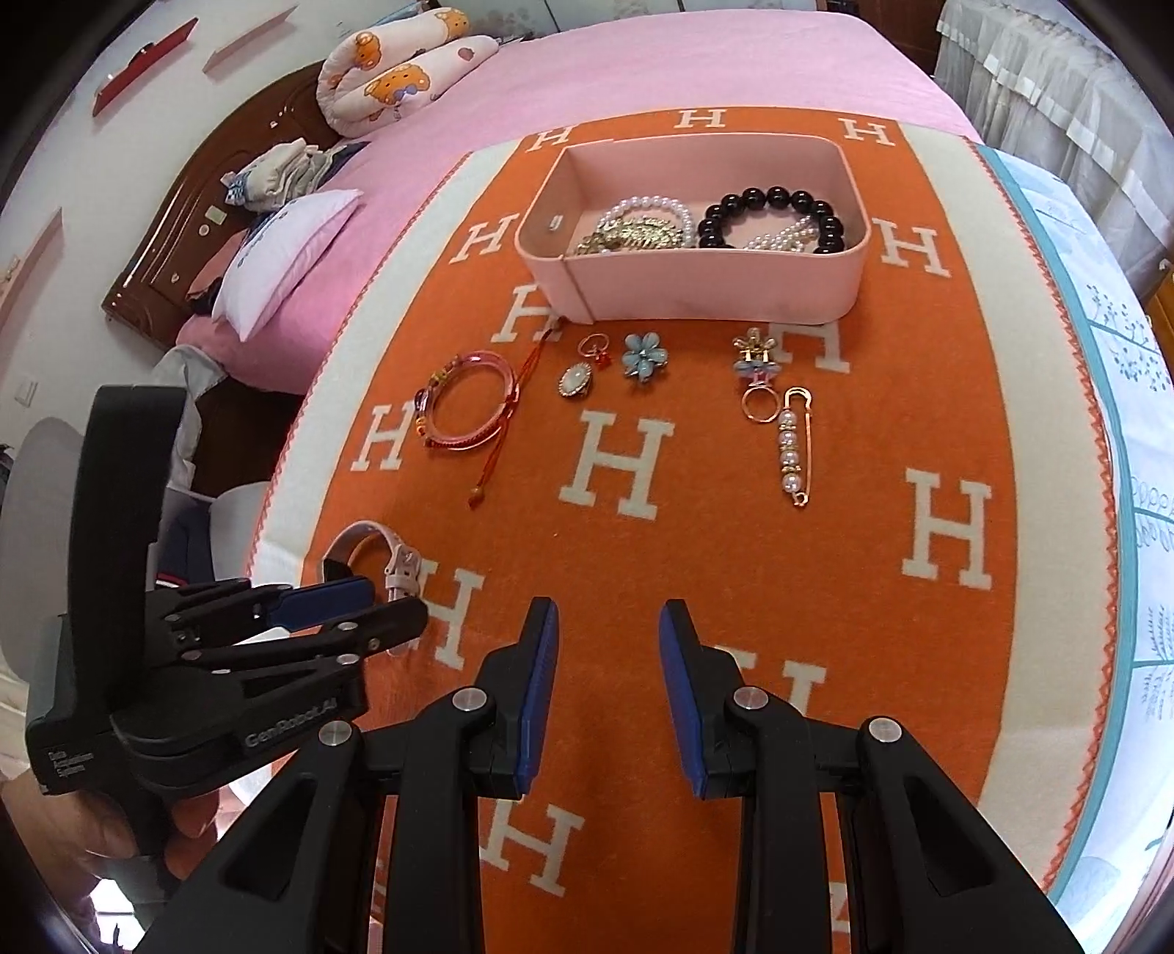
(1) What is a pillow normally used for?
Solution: A pillow is normally used to support the head while resting or sleeping.
(2) What's farther from the viewpoint: the pearl pin at <791, 448> or the object at <577, 382>?
Solution: The object at <577, 382>.
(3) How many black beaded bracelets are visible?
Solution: One bracelet
(4) Looking at this photo, what's the depth of the pink tray at <698, 287>?
Solution: About 7.3 inches.
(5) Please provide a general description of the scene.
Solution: The photo shows a bedroom in which an orange and cream cloth patterned with the letter H is laid out beside a pink bed. Bracelets and small ornaments lie on the cloth and in an open pink container. Black gripper devices are visible in the foreground, one of them held by a hand.
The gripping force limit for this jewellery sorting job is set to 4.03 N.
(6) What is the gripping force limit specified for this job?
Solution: 4.03 N
(7) How much jaw opening does the blue flower brooch at <644, 358> require?
Solution: About 0.8 inches.
